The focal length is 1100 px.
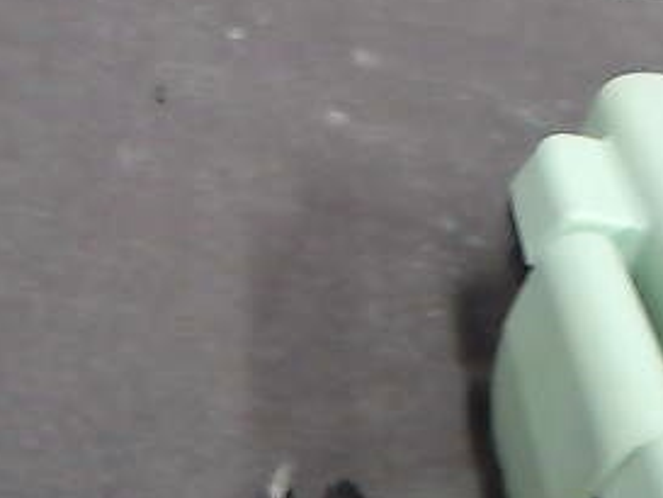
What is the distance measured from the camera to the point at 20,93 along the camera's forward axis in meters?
0.426

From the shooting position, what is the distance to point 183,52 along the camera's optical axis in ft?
1.615

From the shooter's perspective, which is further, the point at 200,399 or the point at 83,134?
the point at 83,134

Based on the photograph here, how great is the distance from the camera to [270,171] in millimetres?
422

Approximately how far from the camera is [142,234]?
1.202ft

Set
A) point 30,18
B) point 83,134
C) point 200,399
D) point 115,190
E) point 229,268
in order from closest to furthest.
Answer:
point 200,399, point 229,268, point 115,190, point 83,134, point 30,18

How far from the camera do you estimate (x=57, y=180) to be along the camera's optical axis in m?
0.381

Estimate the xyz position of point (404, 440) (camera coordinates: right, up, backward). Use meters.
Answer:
(0.021, -0.054, -0.312)

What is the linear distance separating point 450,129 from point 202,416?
226mm

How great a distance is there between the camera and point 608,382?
0.235 meters

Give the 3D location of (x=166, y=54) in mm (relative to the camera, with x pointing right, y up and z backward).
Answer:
(-73, 86, -486)

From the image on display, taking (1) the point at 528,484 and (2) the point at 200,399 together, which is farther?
(2) the point at 200,399

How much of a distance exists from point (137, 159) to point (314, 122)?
89 millimetres

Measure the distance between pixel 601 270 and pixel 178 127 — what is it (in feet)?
0.706

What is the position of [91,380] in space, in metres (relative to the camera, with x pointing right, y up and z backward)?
(-0.067, -0.036, -0.304)

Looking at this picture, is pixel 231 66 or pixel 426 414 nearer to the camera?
pixel 426 414

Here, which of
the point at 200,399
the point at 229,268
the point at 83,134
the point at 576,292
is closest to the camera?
the point at 576,292

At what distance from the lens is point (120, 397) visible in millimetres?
301

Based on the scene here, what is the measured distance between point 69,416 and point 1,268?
0.217 ft

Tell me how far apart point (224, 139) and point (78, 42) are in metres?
0.091

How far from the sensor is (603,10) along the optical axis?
674 mm

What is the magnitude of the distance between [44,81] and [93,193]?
81 millimetres

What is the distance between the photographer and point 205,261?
0.362m
